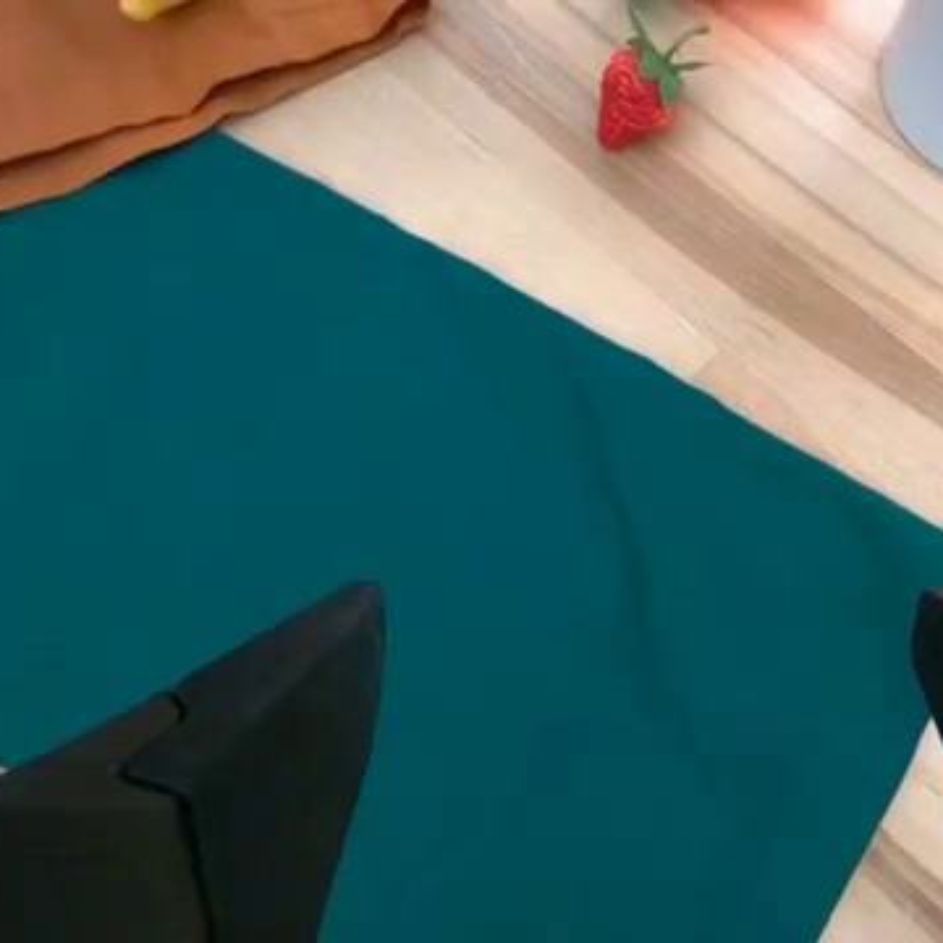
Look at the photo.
Q: What is the lateral distance, with direction, from the gripper tips to the green cloth near (239, 407)?
A: 0.127 m left
Q: From the camera, how far is the green cloth near (239, 407)?
A: 0.306 m
Q: Would the gripper still be short of the strawberry near (640, 74) after advancing 0.2 m in the direction it points? Write 1 for yes and 0 for no.
A: 1
